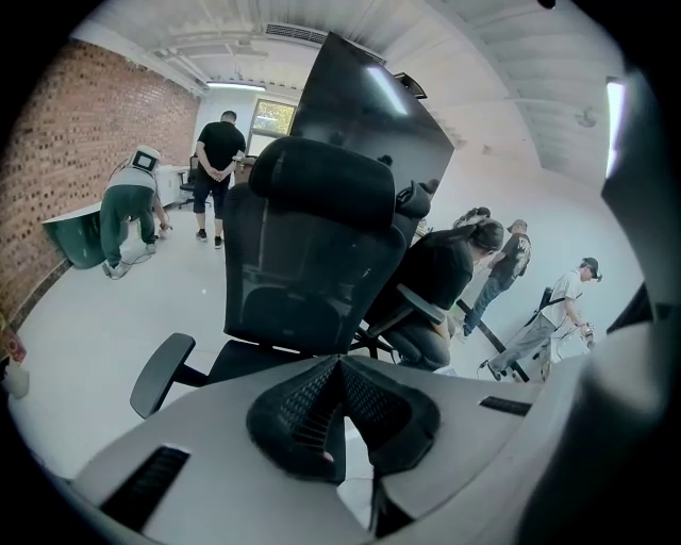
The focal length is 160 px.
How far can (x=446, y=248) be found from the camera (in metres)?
0.647

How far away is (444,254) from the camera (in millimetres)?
651

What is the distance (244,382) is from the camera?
0.208 ft

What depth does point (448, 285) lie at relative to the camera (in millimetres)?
660

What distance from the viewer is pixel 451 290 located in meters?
0.662

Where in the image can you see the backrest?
(308,254)

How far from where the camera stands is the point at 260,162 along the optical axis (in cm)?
20.0

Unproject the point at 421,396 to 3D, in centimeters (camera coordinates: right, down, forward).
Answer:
(3.3, 5.2, 5.2)

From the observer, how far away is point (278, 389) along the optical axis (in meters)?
0.062

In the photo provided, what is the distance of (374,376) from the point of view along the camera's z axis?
0.243 ft
